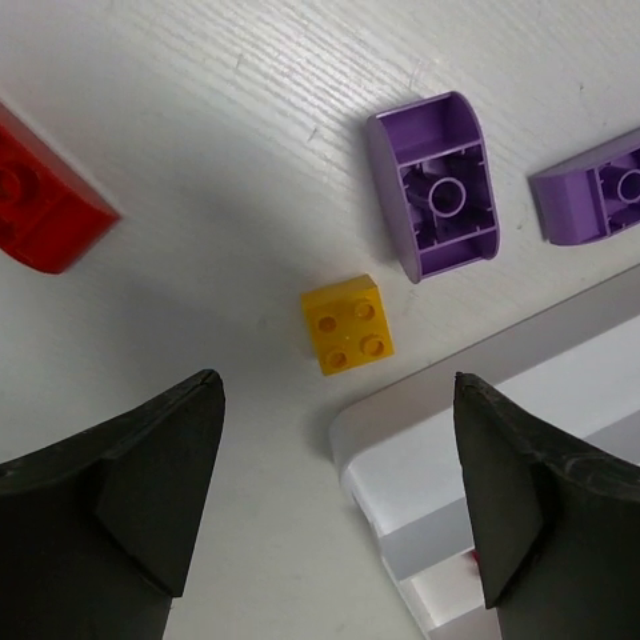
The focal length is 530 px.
**Question:** Which direction, right or left, in the image should the loose yellow lego located at 346,324 be carried to place it onto the red lego located at 19,194?
**Answer:** left

**Question:** Which way in the image would the loose yellow lego located at 346,324 need to slide to cover the red lego located at 19,194, left or right?
**Answer:** left

